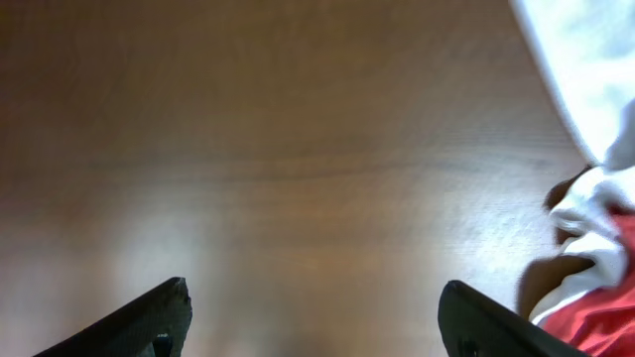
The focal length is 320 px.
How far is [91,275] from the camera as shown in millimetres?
370

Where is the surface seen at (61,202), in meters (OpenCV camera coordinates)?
(-0.262, 0.026, 0.330)

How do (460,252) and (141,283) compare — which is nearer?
(460,252)

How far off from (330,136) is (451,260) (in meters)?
0.16

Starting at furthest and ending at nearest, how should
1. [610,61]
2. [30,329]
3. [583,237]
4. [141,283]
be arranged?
[30,329], [141,283], [583,237], [610,61]

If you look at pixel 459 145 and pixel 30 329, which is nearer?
pixel 459 145

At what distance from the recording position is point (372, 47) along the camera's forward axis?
0.23 meters

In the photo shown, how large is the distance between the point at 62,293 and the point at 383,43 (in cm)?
46.2

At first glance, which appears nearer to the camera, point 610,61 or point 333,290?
point 610,61

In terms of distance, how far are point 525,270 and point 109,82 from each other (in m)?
0.39

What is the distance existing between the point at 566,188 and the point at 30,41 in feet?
1.46

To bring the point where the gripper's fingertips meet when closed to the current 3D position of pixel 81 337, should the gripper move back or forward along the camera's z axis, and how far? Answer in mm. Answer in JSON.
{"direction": "back", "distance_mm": 35}

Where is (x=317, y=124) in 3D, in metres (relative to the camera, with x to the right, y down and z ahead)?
(0.003, -0.042, 0.255)

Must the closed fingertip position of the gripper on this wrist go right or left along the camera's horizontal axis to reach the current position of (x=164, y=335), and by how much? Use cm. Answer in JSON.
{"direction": "left", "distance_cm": 3.8}

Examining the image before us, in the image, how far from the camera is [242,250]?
1.053 feet

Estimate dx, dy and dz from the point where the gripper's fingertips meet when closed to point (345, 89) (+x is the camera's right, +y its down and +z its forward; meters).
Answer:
(0.023, -0.100, 0.146)

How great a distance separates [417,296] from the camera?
315mm

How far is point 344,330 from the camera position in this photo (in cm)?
34.9

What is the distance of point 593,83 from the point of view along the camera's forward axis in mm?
212

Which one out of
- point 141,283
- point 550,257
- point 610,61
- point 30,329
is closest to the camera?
point 610,61

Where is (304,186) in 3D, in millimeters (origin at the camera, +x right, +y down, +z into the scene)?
(-9, 8, 281)

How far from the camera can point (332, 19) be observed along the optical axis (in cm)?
22.2

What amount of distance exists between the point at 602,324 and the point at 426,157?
0.20 meters

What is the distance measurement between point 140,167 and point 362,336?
0.29 m

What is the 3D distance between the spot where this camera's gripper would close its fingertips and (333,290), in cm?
24.6

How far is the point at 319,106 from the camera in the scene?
0.817ft

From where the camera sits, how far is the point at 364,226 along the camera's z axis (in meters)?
0.29
